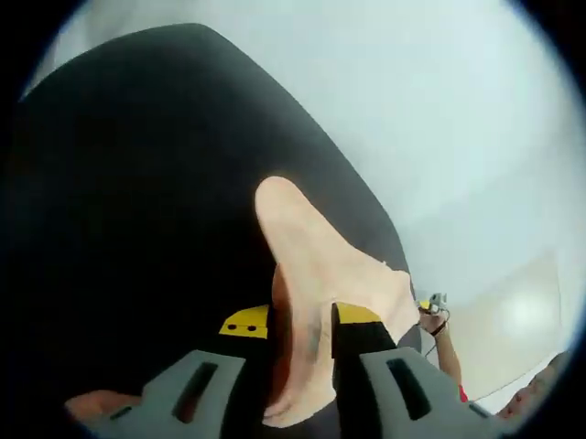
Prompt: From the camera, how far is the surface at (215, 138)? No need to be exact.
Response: Around 139 mm

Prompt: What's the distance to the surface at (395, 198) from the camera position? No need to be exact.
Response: Around 799 mm

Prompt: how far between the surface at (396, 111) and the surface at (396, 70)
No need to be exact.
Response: Around 130 mm

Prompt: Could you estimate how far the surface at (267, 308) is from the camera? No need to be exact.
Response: Around 103 mm

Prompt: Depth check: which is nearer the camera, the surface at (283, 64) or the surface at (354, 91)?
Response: The surface at (283, 64)

